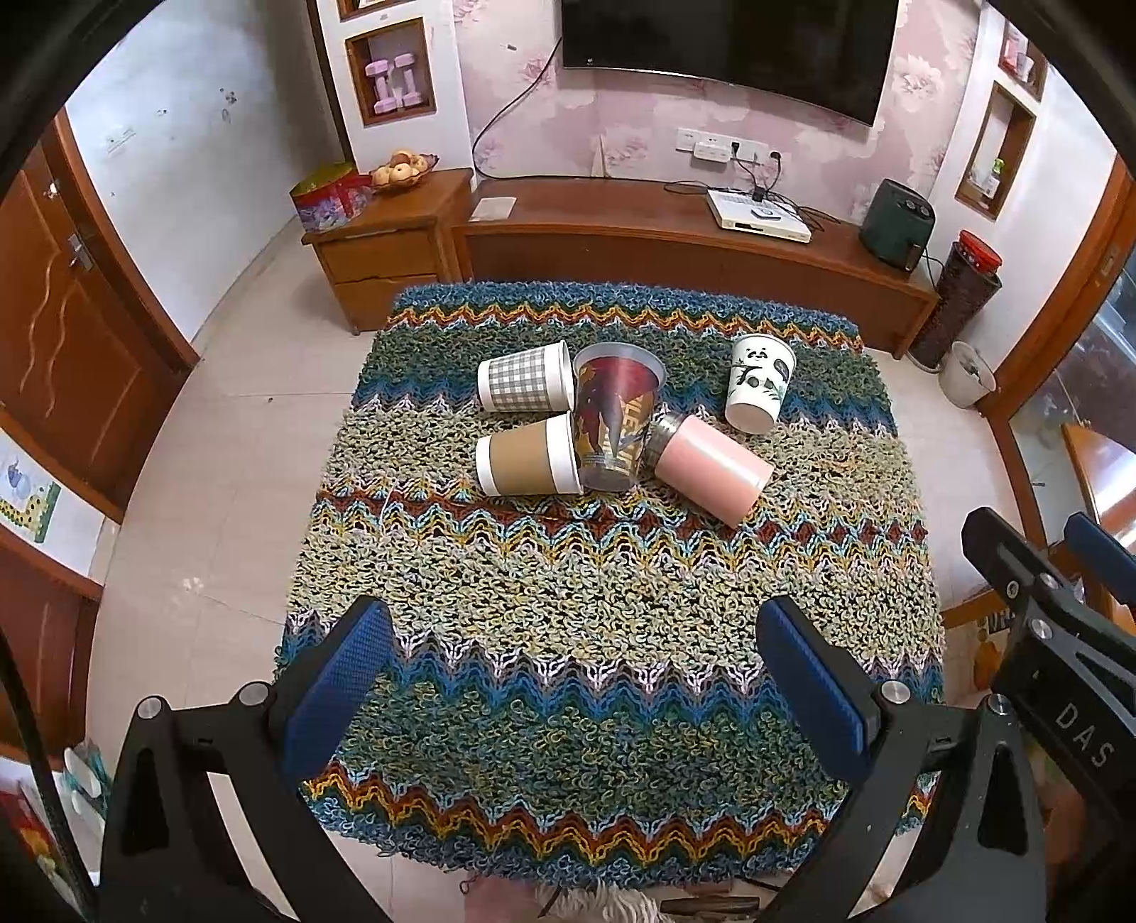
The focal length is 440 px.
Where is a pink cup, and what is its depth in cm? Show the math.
Position in the image: (711, 469)
Opposite edges: (650, 429), (757, 500)
Apparent span = √((757 − 650)² + (500 − 429)²) = 128 px
Real span ≈ 10.6 cm
Distance = focal length × real span ÷ apparent span = 440 × 10.6 ÷ 128 = 36.4 cm
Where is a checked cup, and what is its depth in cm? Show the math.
Position in the image: (526, 377)
Opposite edges: (478, 390), (573, 374)
Apparent span = √((573 − 478)² + (390 − 374)²) = 96 px
Real span ≈ 9.1 cm
Distance = focal length × real span ÷ apparent span = 440 × 9.1 ÷ 96 = 41.7 cm
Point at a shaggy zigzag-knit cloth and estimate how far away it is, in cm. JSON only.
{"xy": [611, 640], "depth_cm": 33.2}
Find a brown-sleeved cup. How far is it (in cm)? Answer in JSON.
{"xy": [530, 455], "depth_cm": 34.9}
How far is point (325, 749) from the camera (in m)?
0.069
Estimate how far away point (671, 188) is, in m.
1.296
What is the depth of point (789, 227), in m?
1.103
